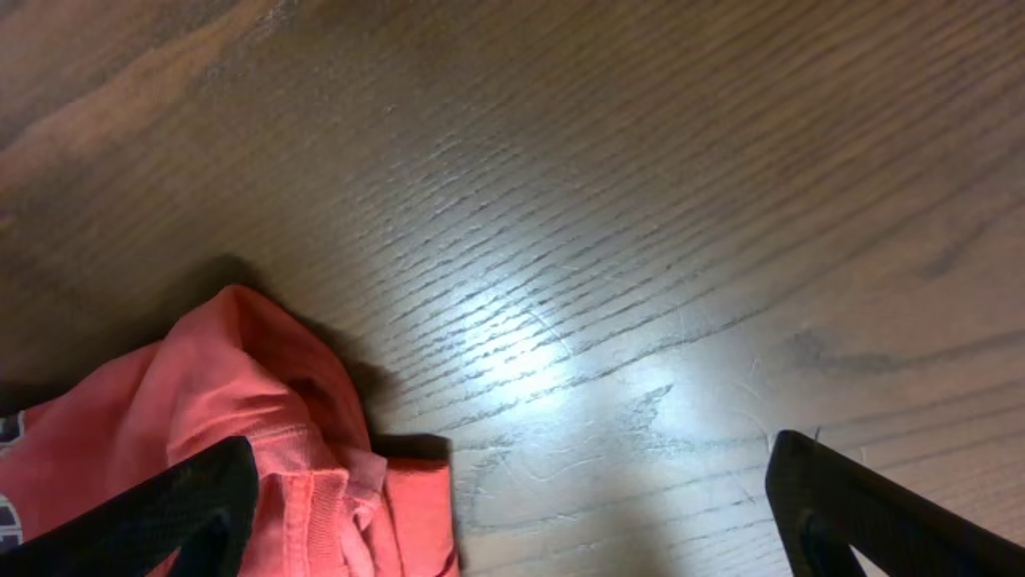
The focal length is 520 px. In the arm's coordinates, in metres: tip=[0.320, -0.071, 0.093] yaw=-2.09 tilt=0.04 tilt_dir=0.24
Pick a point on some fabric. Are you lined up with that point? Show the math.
Fabric: pixel (241, 375)
Where the gripper would land: (517, 270)
Offset right in the picture ≈ -0.094 m
Offset up in the picture ≈ -0.029 m
Picture right, in the arm's axes = (cos(yaw), sin(yaw)) = (cos(-2.09), sin(-2.09)) = (-0.496, -0.868)
Picture up, in the arm's axes = (-sin(yaw), cos(yaw)) = (0.868, -0.496)
Move = offset right · picture right + offset up · picture up = -0.094 · (-0.496, -0.868) + (-0.029) · (0.868, -0.496) = (0.021, 0.096) m
Target = tip + move = (0.320, -0.071) + (0.021, 0.096) = (0.341, 0.025) m
Distance to move = √(0.021² + 0.096²) = 0.098 m
Lined up (within 0.02 m)? 0.098 ≥ 0.02, so no
